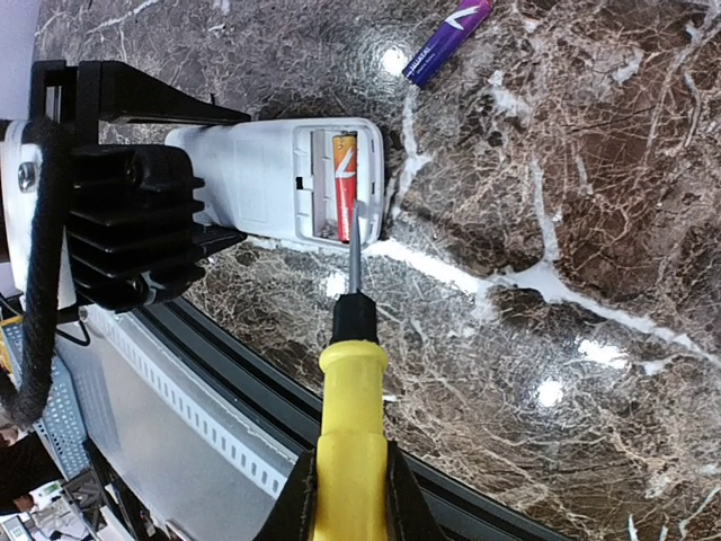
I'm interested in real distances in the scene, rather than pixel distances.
The vector from point (71, 302) to point (223, 296) has a length of sixteen centimetres.
distance from point (94, 366) to point (124, 37) is roughly thirty-nine centimetres
Ranking point (94, 366) and point (535, 524) by depth, the farther comes out as point (94, 366).
Comparing how far point (118, 209) and point (124, 37) are from the camera, the nearer is point (118, 209).
In the real scene, point (118, 209) and point (535, 524) are separated by twenty-two centimetres, point to point.
Compared with point (269, 54), point (223, 296) is farther from the lens by six centimetres.
